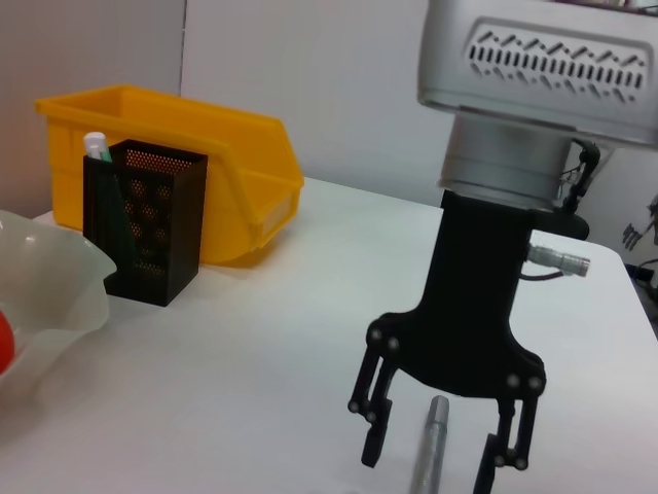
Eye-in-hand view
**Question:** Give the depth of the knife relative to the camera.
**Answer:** 14.5 in from the camera.

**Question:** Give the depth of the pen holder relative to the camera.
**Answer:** 18.5 in from the camera.

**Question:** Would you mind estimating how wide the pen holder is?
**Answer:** The pen holder: about 3.8 in.

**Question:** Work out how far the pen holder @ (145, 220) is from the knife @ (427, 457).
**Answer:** Roughly 10.3 in.

